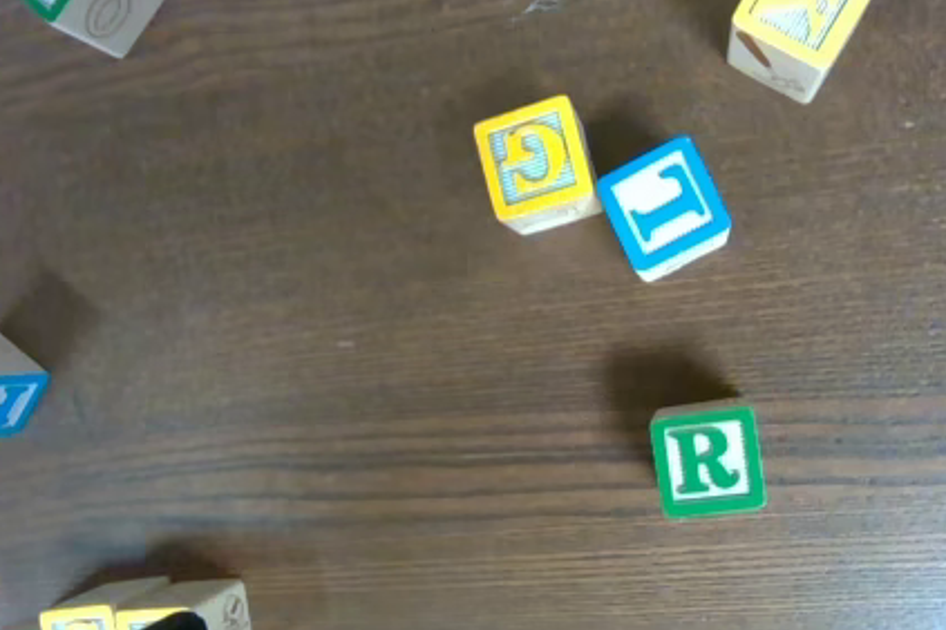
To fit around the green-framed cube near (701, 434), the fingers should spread 3.0 centimetres.
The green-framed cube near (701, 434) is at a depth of 21.2 centimetres.
